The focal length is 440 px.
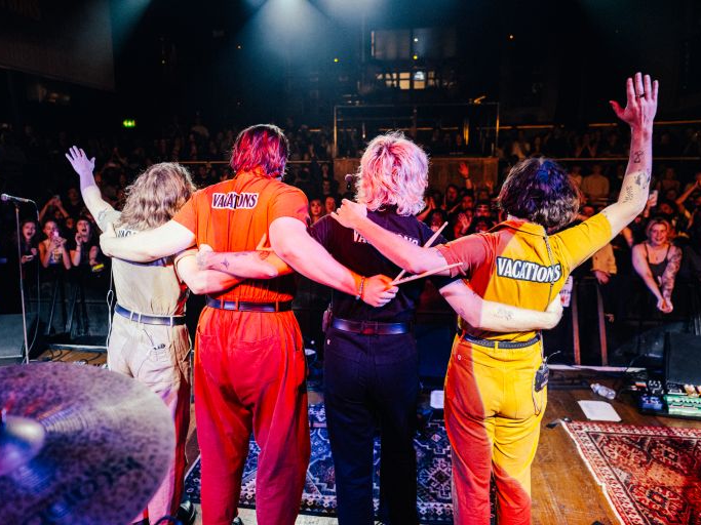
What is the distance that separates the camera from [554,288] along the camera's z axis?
183 centimetres

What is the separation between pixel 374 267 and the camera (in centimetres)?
181

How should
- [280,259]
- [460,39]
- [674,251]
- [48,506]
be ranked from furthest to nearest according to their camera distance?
[460,39]
[674,251]
[280,259]
[48,506]

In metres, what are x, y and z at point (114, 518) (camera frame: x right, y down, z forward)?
(-0.39, 0.42, 0.72)

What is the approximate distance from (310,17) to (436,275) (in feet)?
52.2

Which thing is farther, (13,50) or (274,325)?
(13,50)

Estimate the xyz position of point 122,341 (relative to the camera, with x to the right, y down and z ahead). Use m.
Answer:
(-1.16, 0.41, 2.22)

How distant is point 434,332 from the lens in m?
4.37

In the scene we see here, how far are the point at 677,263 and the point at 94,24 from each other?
40.7 ft

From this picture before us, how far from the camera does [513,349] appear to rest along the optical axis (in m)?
1.81

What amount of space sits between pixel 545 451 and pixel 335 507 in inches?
65.7

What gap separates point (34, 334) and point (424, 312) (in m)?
4.49

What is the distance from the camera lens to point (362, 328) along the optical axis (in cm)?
180

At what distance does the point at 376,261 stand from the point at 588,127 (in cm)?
1204

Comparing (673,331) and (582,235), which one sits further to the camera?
(673,331)

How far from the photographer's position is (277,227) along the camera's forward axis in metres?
1.72

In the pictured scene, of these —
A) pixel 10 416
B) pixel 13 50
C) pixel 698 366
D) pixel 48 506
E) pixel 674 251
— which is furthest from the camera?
pixel 13 50

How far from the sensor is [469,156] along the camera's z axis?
1101cm

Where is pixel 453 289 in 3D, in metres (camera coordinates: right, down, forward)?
(0.41, 0.11, 1.73)

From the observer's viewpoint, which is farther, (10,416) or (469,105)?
(469,105)

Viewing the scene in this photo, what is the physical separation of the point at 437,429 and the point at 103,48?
11849 millimetres

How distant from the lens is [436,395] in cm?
394

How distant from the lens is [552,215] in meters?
1.83
